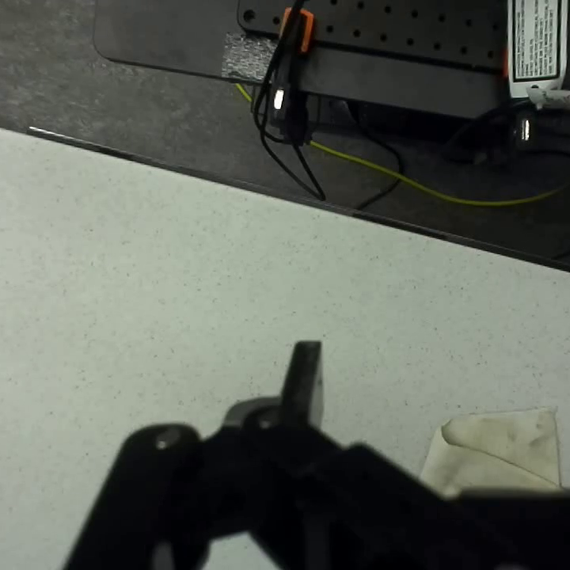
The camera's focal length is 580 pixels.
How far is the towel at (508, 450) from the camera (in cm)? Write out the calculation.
True span ≈ 12.2 cm
Edge pixels: (426, 454), (558, 448)
Span in pixels = √((558 - 426)² + (454 - 448)²) = 132 px
Depth = focal length · true span / span in pixels = 580 · 12.2 / 132 = 53.6 cm
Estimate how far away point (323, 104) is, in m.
1.361
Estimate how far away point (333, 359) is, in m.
0.547
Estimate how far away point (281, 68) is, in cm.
55.1
